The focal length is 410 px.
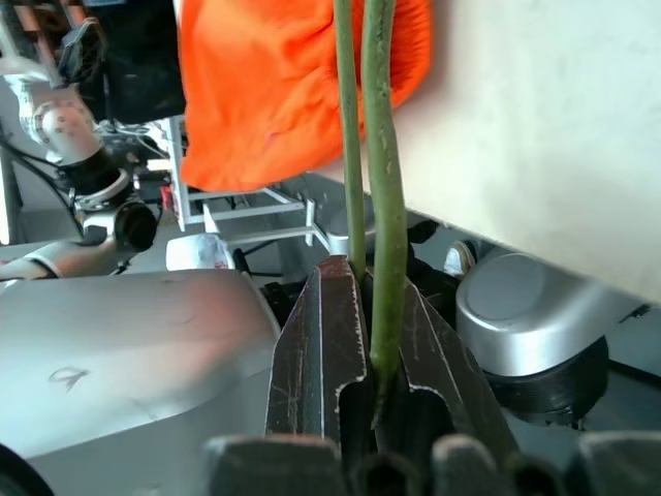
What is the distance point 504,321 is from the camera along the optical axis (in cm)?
25.7

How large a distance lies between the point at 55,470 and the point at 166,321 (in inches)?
3.51

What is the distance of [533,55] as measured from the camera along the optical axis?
0.120m

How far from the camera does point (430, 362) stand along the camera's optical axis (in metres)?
0.062

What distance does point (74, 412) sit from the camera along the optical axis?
0.194 m

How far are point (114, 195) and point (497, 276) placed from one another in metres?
0.415

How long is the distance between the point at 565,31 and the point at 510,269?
7.76 inches

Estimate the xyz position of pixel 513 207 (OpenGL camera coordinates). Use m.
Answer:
(0.062, 0.013, -0.134)

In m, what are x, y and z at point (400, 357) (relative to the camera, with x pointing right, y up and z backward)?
(0.012, -0.017, -0.063)

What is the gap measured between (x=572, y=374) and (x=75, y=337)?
303 mm

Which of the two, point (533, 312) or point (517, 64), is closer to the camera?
point (517, 64)

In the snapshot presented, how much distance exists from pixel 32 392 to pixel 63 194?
1.089 ft

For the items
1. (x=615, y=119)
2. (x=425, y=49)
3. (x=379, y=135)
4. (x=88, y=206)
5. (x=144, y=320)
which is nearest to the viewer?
(x=379, y=135)

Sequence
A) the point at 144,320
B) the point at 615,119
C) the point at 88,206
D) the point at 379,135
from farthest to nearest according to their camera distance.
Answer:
the point at 88,206 > the point at 144,320 > the point at 615,119 > the point at 379,135

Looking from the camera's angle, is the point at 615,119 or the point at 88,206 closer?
the point at 615,119

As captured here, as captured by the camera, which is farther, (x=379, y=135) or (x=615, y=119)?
(x=615, y=119)

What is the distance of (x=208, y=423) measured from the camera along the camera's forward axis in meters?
0.222

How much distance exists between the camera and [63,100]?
40.9cm

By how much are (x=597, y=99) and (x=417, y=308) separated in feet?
0.269

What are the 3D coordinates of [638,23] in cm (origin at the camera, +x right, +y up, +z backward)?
(7.4, 5.3, -9.5)

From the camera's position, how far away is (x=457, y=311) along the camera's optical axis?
29.3 cm

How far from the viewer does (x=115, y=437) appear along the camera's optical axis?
0.650 feet

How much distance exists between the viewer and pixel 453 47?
14.4cm
